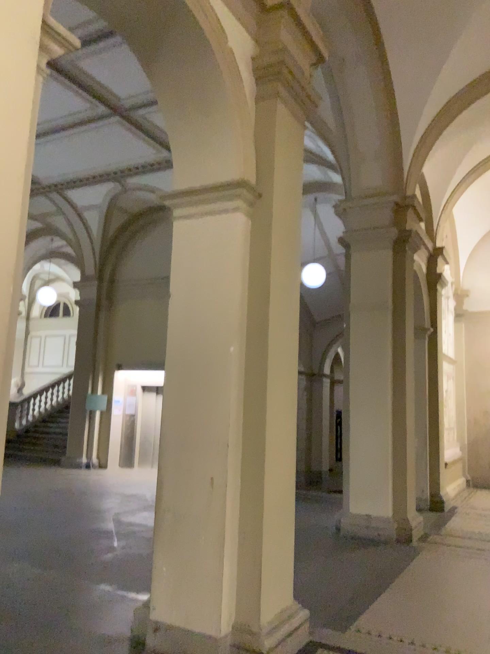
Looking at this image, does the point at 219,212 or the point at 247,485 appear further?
the point at 219,212

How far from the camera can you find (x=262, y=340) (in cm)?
395

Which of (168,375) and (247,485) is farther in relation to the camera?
(168,375)

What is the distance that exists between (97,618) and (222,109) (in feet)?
12.6

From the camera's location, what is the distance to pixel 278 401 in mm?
4027

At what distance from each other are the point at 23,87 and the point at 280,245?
242 cm

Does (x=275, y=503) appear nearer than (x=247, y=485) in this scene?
No

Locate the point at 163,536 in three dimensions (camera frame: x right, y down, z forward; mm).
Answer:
(-566, 1445, 3744)

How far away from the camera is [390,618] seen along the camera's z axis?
168 inches

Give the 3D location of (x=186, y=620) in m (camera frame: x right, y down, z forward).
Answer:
(-0.39, 1.92, 3.55)

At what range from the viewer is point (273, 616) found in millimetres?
3729

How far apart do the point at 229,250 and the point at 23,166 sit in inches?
76.6

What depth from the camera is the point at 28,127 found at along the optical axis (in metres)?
2.06

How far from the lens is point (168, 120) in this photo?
4.08 meters

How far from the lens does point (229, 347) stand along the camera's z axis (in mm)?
3744

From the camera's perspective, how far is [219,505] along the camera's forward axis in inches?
141

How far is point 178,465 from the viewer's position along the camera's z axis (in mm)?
3791

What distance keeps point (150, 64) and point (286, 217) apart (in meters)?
1.45

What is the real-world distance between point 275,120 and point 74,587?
411 centimetres

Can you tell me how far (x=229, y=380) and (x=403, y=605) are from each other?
2491mm

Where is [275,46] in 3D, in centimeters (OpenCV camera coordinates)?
(23, -212, 417)
